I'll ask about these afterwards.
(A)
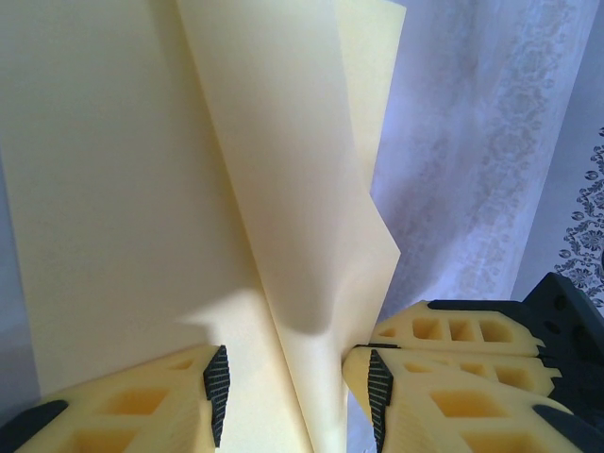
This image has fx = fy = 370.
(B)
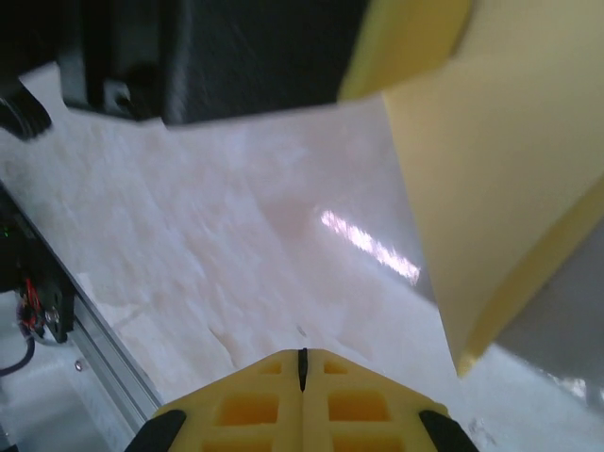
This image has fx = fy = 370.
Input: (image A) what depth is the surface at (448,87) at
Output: 16cm, roughly.
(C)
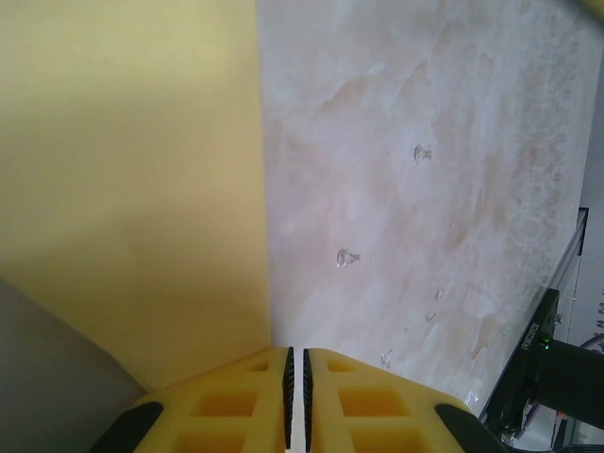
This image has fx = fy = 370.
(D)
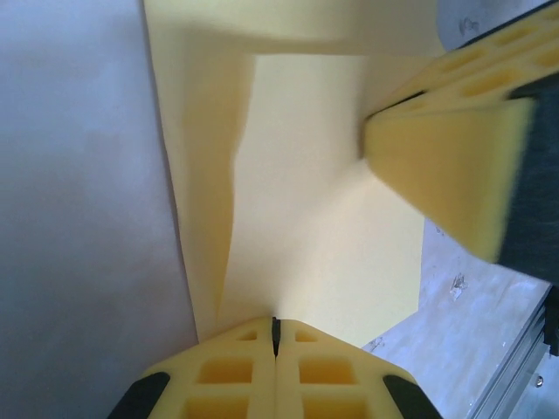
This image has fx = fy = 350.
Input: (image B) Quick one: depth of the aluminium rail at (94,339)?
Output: Close to 30cm.
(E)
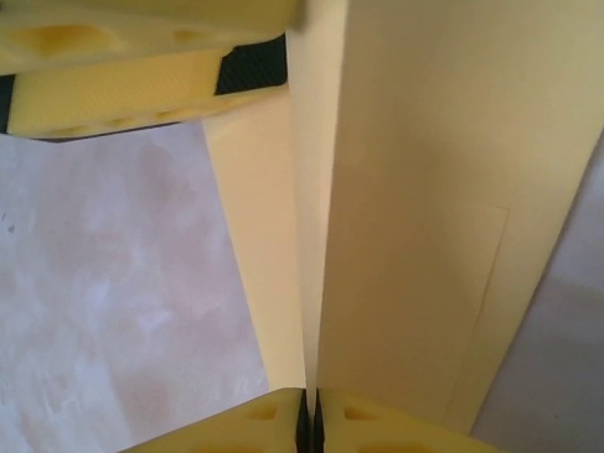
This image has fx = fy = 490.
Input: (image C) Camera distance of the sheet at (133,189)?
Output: It's about 6cm away.
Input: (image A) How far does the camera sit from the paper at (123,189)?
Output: It's about 7cm away.
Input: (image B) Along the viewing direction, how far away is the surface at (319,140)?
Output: About 13cm.
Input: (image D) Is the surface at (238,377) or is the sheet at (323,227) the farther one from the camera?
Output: The sheet at (323,227) sits farther back.
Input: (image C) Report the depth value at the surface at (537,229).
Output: 31cm, roughly.
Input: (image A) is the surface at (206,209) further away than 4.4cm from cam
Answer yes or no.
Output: Yes
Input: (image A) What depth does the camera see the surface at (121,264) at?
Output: Maybe 7cm.
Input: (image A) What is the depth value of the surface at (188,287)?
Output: It's about 8cm away.
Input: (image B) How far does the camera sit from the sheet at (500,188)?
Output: Approximately 9cm.
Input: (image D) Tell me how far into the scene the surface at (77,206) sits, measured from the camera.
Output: Close to 6cm.
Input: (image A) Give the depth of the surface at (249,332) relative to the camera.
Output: Its depth is about 10cm.
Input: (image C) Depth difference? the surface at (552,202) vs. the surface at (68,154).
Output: 28cm.
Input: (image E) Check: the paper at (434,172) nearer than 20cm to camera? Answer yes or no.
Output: Yes
